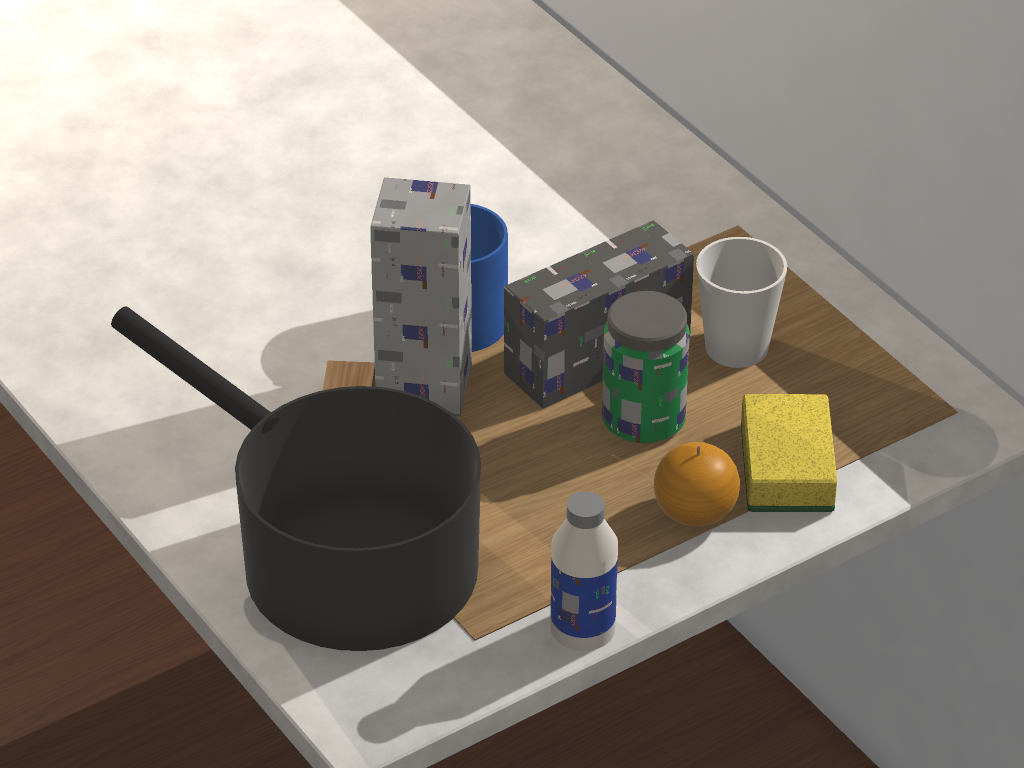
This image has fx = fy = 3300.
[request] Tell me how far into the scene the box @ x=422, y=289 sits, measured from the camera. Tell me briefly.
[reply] The depth of the box @ x=422, y=289 is 282 centimetres.
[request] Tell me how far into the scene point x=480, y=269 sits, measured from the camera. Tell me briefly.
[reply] The depth of point x=480, y=269 is 291 centimetres.
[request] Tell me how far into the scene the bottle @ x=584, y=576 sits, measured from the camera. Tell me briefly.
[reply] The depth of the bottle @ x=584, y=576 is 263 centimetres.
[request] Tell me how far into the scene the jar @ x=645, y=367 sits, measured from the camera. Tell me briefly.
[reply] The depth of the jar @ x=645, y=367 is 281 centimetres.
